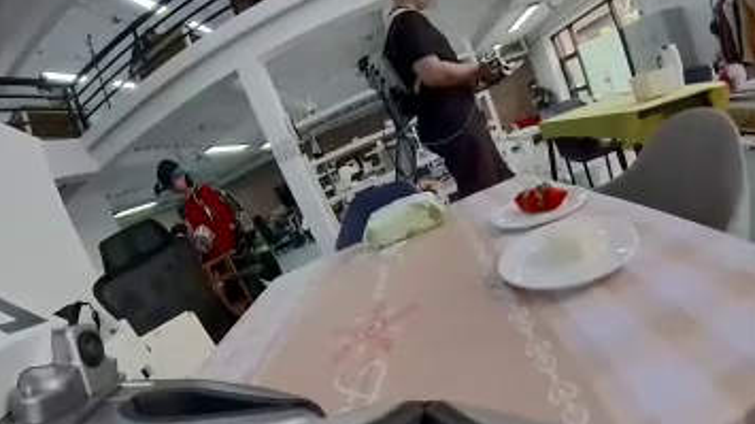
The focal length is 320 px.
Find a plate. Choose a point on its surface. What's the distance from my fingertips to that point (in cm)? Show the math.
Where the fingertips would meet: pixel (405, 390), depth ≈ 10.7 cm
Plate: pixel (573, 252), depth ≈ 32.8 cm
Ahead = object depth - fingertip depth = 32.8 - 10.7 = 22.1 cm
Right of the fingertips ≈ 16.6 cm
Down from the fingertips ≈ -3.9 cm
Straight-line distance = √(ahead² + right² + down²) = √(22.1² + 16.6² + (-3.9)²) = 27.9 cm
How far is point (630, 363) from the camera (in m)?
0.177
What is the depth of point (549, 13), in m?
4.691
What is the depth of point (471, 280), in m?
0.372
